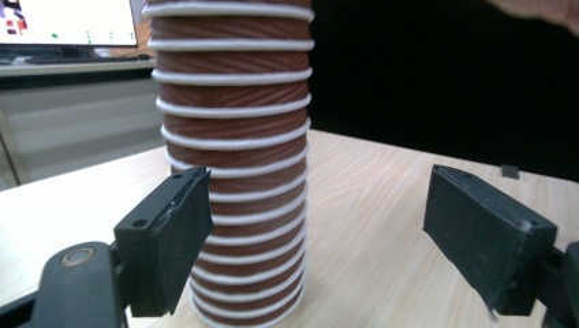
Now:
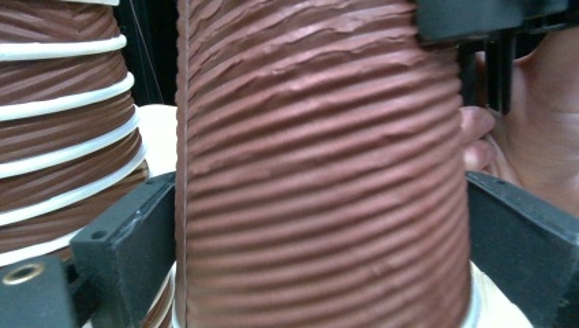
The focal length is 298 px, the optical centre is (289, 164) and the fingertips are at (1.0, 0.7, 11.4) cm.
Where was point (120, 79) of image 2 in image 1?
[306, 96]
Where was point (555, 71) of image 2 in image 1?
out of view
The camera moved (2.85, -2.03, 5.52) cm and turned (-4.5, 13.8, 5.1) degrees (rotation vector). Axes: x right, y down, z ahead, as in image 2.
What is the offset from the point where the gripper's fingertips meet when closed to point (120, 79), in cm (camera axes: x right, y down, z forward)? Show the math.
Same point in image 1: (306, 96)
Lens distortion: small
Corrected for the turn = (306, 96) rotated by (4.5, -13.8, -5.1) degrees = (226, 71)
Shift in x = 226 - 120 = 106 px
Pixels from centre = 226 - 289 = -63 px
Depth = (focal length · move right - pixels from centre · move ahead) / shift = (298 · 2.85 - (-63) · 5.52) / 106 = (849.3 - (-347.76)) / 106 = 1197.06 / 106 = 11.3 cm
Right of the camera = (x - centre x) · depth / focal length = (120 - 289) · 11.3 / 298 = -6.4 cm
Down from the camera = (y - centre y) · depth / focal length = (79 - 164) · 11.3 / 298 = -3.2 cm
Offset = (right, down, depth) - fingertips = (-6.4, -3.2, 11.3) - (1.0, 0.7, 11.4) = (-7.4, -3.9, -0.1) cm
Between the fingers? no
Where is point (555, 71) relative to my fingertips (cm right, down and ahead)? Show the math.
Same point in image 1: out of view, so can't triangulate
Estimated depth ≈ 11.9 cm
Right of the camera = (x - centre x) · depth / focal length = (555 - 289) · 11.9 / 298 = 10.6 cm
Down from the camera = (y - centre y) · depth / focal length = (71 - 164) · 11.9 / 298 = -3.7 cm
Offset = (right, down, depth) - fingertips = (10.6, -3.7, 11.9) - (1.0, 0.7, 11.4) = (9.6, -4.4, 0.5) cm
Between the fingers? no
